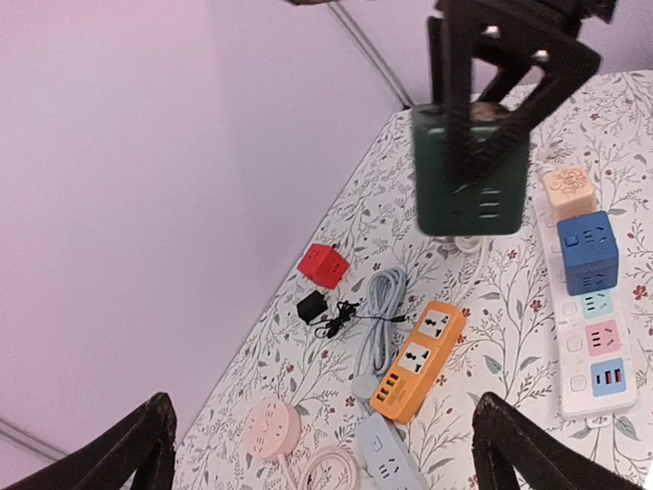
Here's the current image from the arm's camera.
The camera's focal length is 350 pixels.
To bring the fingertips to the pink round socket seen at (272,423), the gripper must move 0.077 m to the left, 0.360 m down and 0.249 m forward.
In the wrist camera image, pointing straight at the dark green cube plug seen at (488,206) requires the gripper to move up.
Between the white power strip seen at (597,373) and the beige cube seen at (569,189), the end effector is closest to the white power strip.
From the fingertips, the distance to the blue cube seen at (588,244) comes to 0.314 m.
The distance from the camera to the orange power strip seen at (400,395) comes out to 0.376 m.
Measured from the camera, the dark green cube plug seen at (488,206) is 0.143 m away.
For alignment with the orange power strip seen at (400,395), the direction of travel is right.
Centering the tool tip on the dark green cube plug seen at (488,206) calls for a sideways translation of 0.073 m to the right.
